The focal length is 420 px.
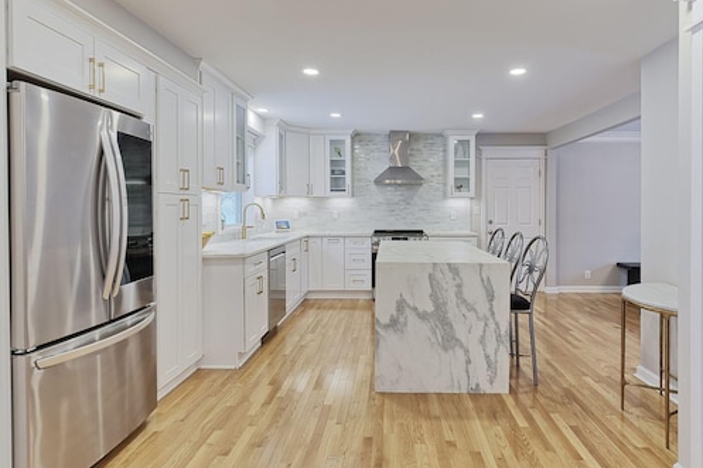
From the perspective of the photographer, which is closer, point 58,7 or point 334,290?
point 58,7

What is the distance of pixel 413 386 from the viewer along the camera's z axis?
2911 millimetres

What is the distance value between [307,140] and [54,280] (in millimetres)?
4540

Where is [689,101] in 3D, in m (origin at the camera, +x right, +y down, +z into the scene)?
(1.52, -0.60, 1.75)

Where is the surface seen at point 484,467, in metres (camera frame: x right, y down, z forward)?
(0.65, 1.12, 2.03)

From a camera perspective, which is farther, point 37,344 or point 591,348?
point 591,348

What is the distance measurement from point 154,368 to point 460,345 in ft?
6.25

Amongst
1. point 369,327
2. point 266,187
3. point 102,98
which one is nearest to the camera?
point 102,98

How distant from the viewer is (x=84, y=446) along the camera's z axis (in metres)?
2.03

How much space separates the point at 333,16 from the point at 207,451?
2.49 m

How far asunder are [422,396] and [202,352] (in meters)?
1.74

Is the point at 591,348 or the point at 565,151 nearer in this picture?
the point at 591,348

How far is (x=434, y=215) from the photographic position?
6376mm

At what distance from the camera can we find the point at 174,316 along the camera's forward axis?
9.71ft

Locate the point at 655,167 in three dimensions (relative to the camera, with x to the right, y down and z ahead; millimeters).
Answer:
(2216, -483, 2879)

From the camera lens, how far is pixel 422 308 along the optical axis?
289cm

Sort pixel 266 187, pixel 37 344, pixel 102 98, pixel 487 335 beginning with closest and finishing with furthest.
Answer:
pixel 37 344 → pixel 102 98 → pixel 487 335 → pixel 266 187

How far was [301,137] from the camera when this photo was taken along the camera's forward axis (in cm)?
606

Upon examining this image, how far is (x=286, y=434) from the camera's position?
241 cm

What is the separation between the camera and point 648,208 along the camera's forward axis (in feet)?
9.70

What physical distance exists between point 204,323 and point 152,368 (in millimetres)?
881

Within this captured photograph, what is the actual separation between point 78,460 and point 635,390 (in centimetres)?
329

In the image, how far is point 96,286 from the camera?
2.05 meters
